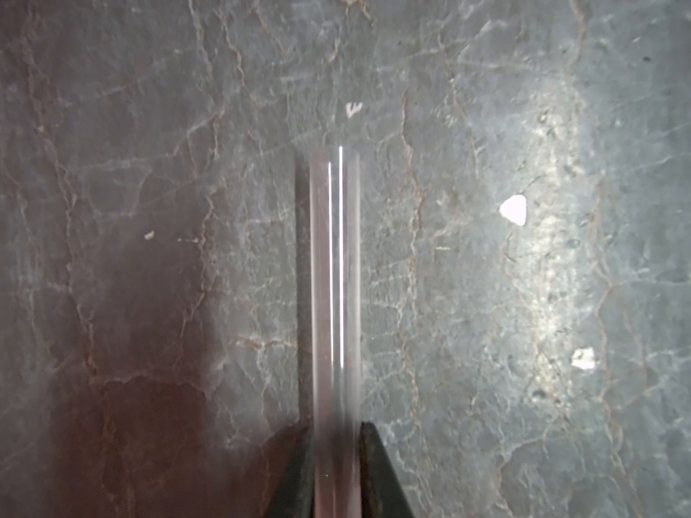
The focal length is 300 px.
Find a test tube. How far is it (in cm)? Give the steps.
Location: (336, 331)
Opposite edges: (312, 343), (359, 343)
Span in pixels = 359 - 312 = 47 px
Physical span ~ 1.6 cm
Distance = focal length * physical span / span in pixels = 300 * 1.6 / 47 = 10.2 cm
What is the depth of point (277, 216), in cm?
10.2
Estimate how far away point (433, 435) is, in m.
0.10
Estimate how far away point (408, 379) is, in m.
0.10
